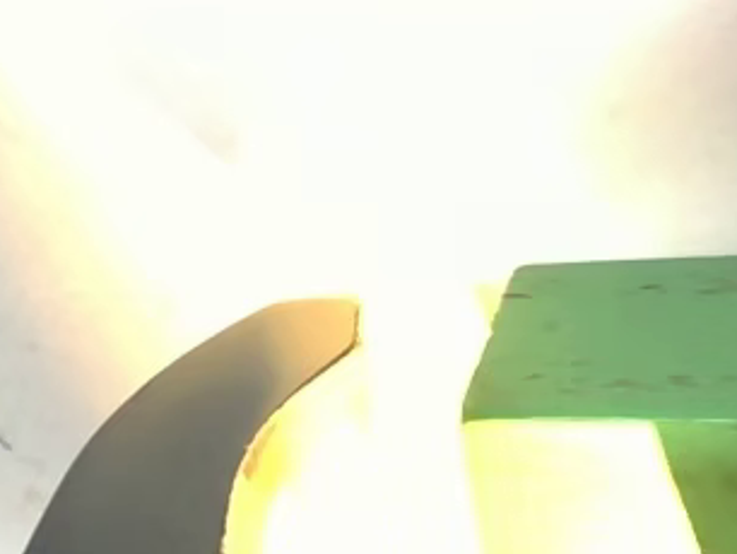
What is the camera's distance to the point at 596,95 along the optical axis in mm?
132

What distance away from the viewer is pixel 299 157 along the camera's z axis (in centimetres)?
15.0

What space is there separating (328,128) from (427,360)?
4.2 cm

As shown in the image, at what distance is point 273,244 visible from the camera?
6.26 inches

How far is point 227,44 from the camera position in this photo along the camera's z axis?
5.71 inches

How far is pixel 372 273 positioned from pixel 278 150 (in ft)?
0.08

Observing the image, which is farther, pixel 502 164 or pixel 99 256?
pixel 99 256

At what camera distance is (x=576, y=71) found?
5.15 inches

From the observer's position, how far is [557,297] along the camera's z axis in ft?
0.43

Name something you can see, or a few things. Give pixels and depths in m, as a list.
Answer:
- green cube (644, 336): 0.118 m

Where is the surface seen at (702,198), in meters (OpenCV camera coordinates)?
(0.047, -0.011, 0.133)

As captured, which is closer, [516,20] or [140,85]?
[516,20]

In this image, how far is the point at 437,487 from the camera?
0.567 ft

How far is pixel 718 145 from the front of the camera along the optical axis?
0.13 metres

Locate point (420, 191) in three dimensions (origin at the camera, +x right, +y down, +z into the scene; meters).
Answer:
(0.008, -0.013, 0.146)

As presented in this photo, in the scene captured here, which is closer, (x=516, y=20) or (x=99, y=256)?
(x=516, y=20)

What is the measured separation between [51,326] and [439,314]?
79mm

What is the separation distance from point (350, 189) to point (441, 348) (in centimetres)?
3.1
